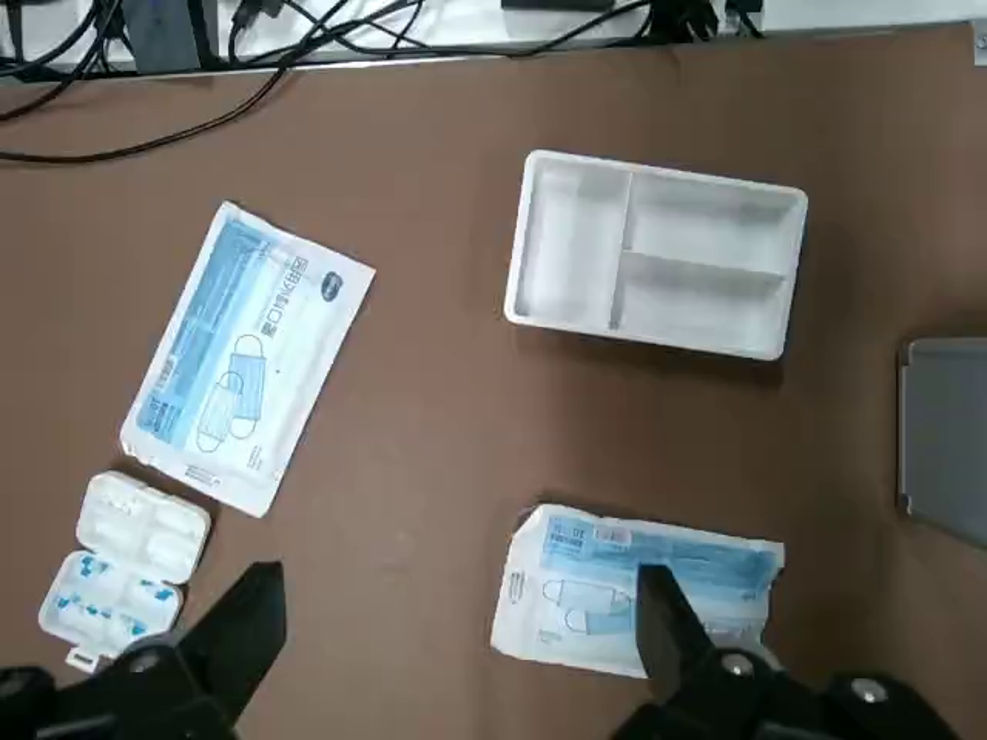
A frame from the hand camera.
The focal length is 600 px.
Operator question: is the kit on the right of the gripper? Reply YES or NO.
YES
Up or down relative to the camera picture to get the arm pointing at the kit?
I'd say up.
In gripper-forward terms, how far away is the kit from the tips?
Around 387 mm forward.
